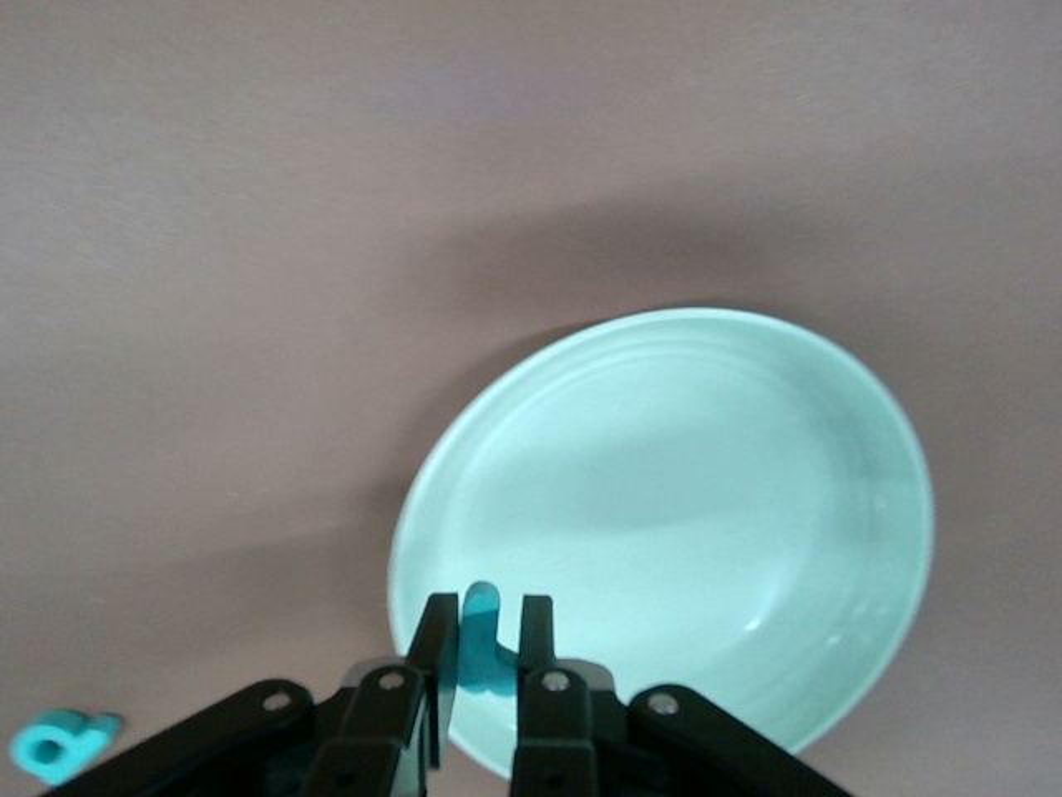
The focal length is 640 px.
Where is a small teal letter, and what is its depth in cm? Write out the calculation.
Location: (478, 630)
Edge pixels: (487, 583), (487, 691)
Size in the image = 691 - 583 = 108 px
Physical size ≈ 2.4 cm
Distance from the camera = focal length * physical size / size in the image = 640 * 2.4 / 108 = 14.2 cm
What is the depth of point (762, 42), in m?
0.208
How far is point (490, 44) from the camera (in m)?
0.199
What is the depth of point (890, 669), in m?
0.286
